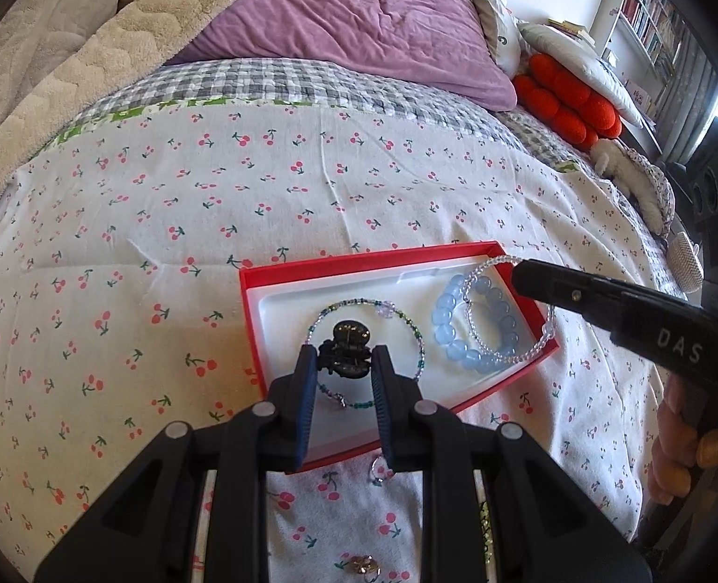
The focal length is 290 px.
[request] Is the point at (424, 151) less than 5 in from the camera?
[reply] No
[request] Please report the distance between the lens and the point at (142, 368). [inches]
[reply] 4.9 in
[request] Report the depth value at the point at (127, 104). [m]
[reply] 0.200 m
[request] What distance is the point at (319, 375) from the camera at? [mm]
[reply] 127 mm
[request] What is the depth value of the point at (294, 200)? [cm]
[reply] 21.6 cm
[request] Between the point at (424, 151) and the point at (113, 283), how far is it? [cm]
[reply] 34.0 cm
